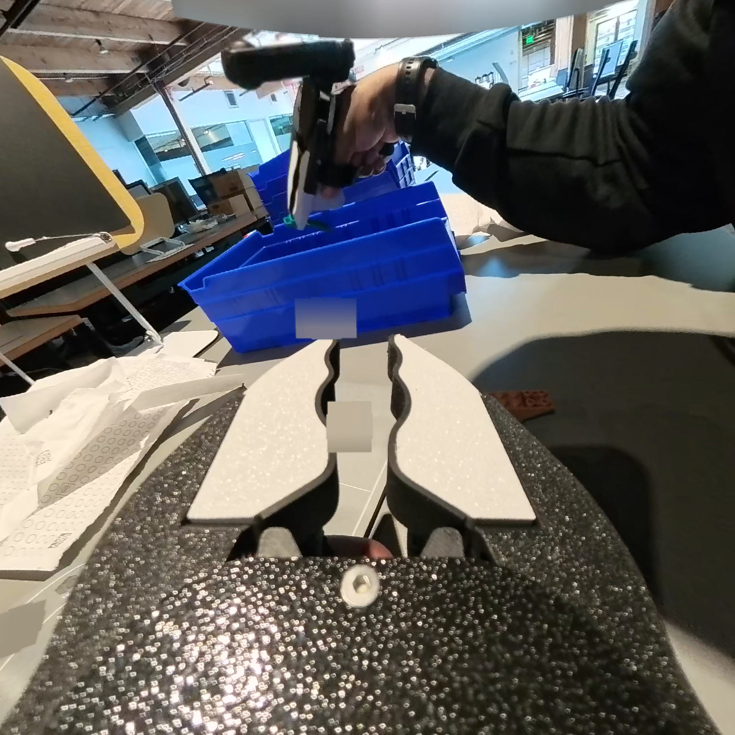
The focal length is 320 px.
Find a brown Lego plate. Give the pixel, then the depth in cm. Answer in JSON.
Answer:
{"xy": [525, 403], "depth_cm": 19.9}

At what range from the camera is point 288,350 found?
37.8 cm

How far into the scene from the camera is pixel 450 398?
9.3 centimetres

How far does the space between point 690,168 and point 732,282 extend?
10.8 centimetres

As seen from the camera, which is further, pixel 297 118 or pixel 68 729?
pixel 297 118

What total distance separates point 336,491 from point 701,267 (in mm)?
387

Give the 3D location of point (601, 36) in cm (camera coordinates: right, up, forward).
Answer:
(278.9, 396.5, 386.1)

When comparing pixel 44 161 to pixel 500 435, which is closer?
pixel 500 435

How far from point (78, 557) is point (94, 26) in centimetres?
725.5

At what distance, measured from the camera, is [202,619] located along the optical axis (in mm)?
45

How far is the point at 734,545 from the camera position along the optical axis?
0.13 meters

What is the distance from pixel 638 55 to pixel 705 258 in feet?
14.20

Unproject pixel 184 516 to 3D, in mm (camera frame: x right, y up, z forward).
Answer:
(-35, -29, 62)

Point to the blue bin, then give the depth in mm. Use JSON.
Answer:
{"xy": [313, 281], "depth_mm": 323}

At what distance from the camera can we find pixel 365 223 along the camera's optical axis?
18.61 inches

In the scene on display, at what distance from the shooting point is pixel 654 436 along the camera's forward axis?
0.587 feet

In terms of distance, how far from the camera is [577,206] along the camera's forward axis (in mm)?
345

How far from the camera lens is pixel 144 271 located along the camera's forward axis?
1.51m

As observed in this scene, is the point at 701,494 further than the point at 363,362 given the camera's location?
No
